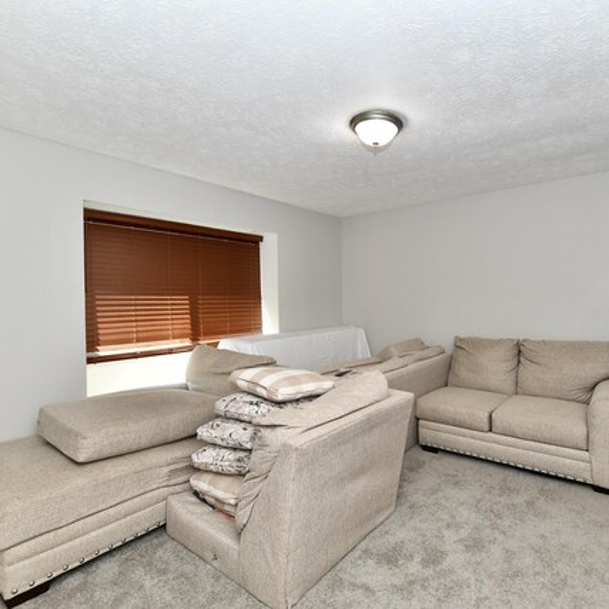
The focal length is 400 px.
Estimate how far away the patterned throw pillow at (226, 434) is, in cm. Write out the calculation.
Opposite edges: (197, 429), (255, 440)
Physical size ≈ 30.6 cm
Size in the image = √((255 − 197)² + (440 − 429)²) = 59 px
Depth = focal length × physical size ÷ size in the image = 400 × 30.6 ÷ 59 = 207.5 cm
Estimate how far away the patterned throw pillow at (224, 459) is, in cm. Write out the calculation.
Opposite edges: (190, 455), (249, 464)
Physical size ≈ 30.5 cm
Size in the image = √((249 − 190)² + (464 − 455)²) = 60 px
Depth = focal length × physical size ÷ size in the image = 400 × 30.5 ÷ 60 = 203.3 cm
